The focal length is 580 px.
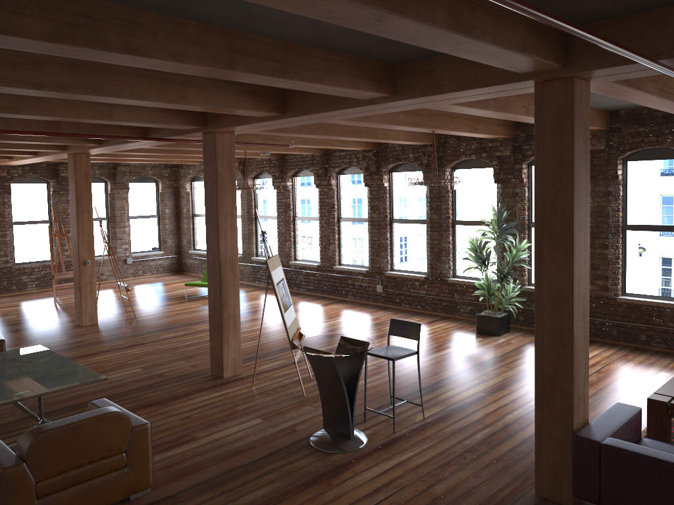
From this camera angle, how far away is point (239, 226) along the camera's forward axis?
15259 mm

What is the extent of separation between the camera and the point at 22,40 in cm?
294

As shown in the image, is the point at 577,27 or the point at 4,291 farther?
the point at 4,291

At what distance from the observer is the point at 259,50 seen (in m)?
3.93

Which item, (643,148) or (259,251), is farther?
(259,251)

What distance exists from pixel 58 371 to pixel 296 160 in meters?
8.11

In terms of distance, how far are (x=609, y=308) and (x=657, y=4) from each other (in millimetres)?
6144

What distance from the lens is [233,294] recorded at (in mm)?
7377

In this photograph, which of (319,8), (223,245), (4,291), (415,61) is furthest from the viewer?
(4,291)

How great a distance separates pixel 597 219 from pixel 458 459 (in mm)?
5062

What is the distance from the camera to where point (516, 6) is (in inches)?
87.4

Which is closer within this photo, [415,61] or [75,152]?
[415,61]

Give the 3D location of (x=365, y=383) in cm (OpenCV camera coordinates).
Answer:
(29, 158, 583)

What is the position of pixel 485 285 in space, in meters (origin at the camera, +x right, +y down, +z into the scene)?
(2.45, 0.98, 9.62)

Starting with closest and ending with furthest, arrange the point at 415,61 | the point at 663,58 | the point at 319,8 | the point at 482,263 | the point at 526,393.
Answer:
1. the point at 319,8
2. the point at 663,58
3. the point at 415,61
4. the point at 526,393
5. the point at 482,263

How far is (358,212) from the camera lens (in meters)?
12.3

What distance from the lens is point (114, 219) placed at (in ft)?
51.7

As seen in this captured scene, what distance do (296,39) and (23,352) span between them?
504 centimetres

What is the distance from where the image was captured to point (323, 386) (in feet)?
17.8

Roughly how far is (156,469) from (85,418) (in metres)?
1.06

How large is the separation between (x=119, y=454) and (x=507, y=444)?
332 centimetres

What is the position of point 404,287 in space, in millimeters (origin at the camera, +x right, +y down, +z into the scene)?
(1307, 1191, 11292)

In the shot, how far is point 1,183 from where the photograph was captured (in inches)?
539
